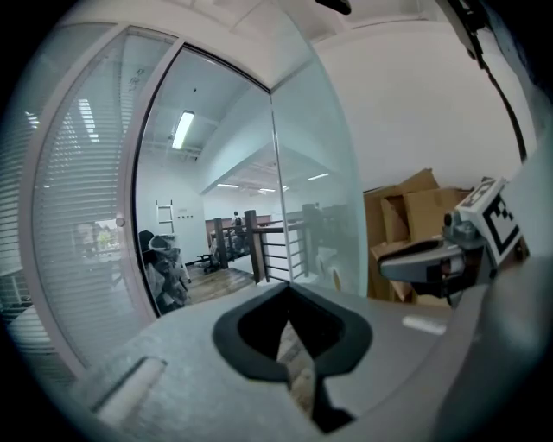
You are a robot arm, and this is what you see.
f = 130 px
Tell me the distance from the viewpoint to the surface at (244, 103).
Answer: 1.82 meters from the camera.
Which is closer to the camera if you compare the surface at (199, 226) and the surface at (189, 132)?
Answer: Looks like the surface at (189, 132).
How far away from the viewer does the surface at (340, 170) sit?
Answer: Its depth is about 0.84 meters.
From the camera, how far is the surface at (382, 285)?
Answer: It's 0.53 meters away.
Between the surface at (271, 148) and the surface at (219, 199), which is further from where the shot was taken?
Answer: Looks like the surface at (219, 199).
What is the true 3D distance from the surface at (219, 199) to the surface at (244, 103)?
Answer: Best guess: 2.58 meters.
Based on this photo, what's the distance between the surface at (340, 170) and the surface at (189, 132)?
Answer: 3.37 meters or so.
